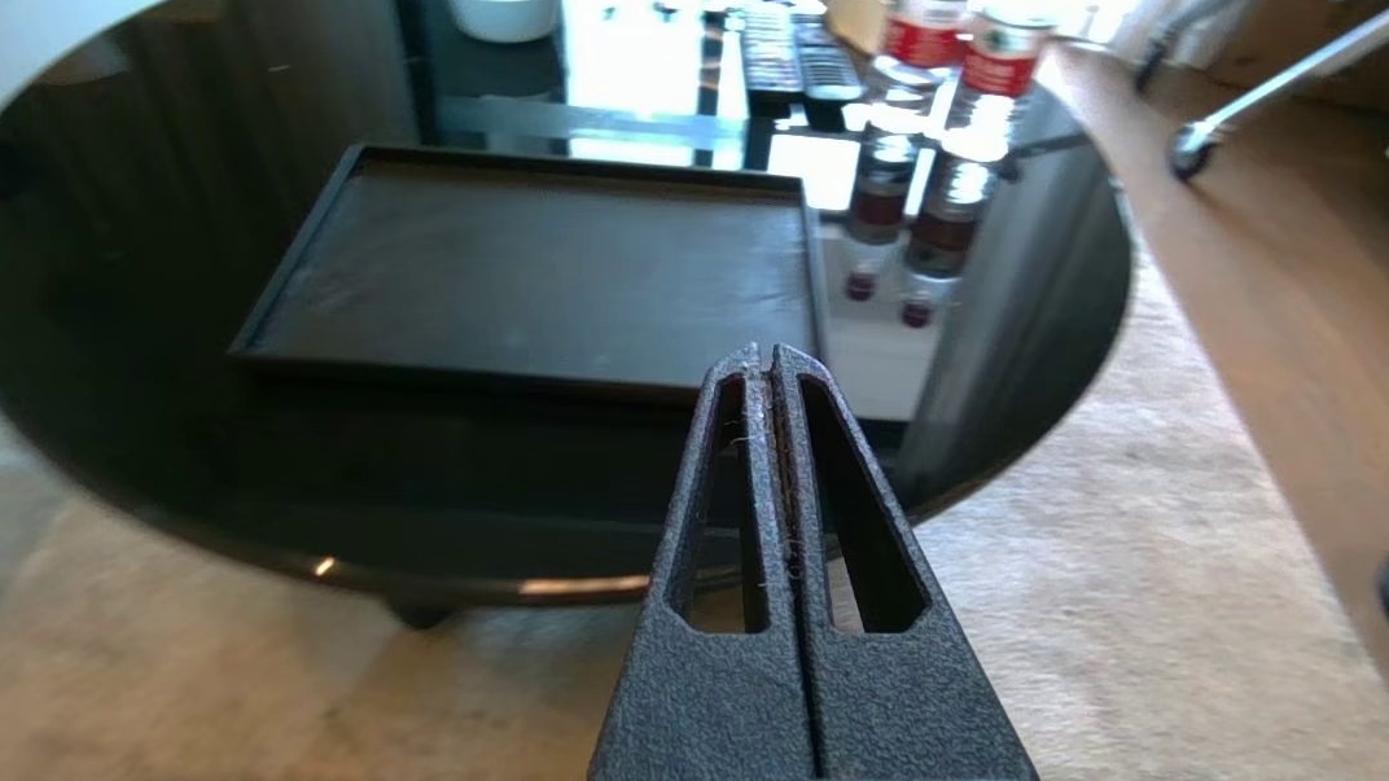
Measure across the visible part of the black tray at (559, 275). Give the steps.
True span ~ 36.6 cm
Opposite edges: (283, 258), (813, 292)
Span in pixels = sqrt((813 - 283)**2 + (292 - 258)**2) = 531 px
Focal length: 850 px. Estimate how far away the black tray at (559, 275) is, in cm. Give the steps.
Distance = focal length * true span / span in pixels = 850 * 36.6 / 531 = 58.6 cm
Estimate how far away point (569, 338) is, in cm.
54.4
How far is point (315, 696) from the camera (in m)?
0.83
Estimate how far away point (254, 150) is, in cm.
67.1
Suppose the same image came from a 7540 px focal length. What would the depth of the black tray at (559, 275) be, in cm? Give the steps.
Distance = focal length * true span / span in pixels = 7540 * 36.6 / 531 = 519.7 cm
